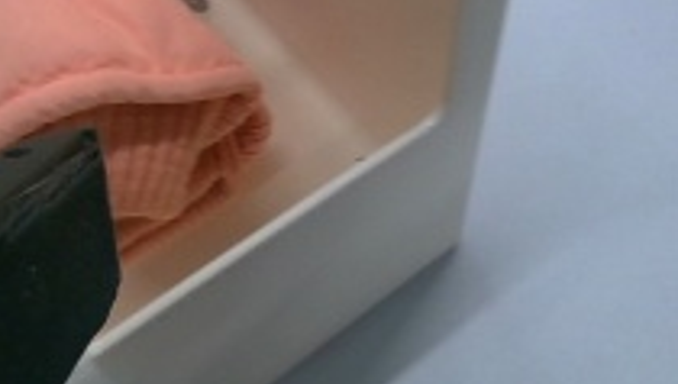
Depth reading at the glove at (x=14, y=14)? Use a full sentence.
The distance from the camera to the glove at (x=14, y=14) comes out to 0.173 meters.
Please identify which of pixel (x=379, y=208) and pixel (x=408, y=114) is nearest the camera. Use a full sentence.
Comparing pixel (x=379, y=208) and pixel (x=408, y=114), the smaller distance from the camera belongs to pixel (x=379, y=208).
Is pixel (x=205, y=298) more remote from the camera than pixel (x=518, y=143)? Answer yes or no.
No
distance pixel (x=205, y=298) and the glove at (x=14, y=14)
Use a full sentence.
distance from pixel (x=205, y=298) to the glove at (x=14, y=14) is roughly 0.085 meters
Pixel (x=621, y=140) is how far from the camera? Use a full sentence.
As far as I can tell, pixel (x=621, y=140) is 0.249 meters from the camera.
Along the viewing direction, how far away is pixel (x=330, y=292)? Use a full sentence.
In camera coordinates, pixel (x=330, y=292) has a depth of 0.192 meters.
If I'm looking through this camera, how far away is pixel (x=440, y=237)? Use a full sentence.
The distance between the lens and pixel (x=440, y=237) is 0.219 meters.
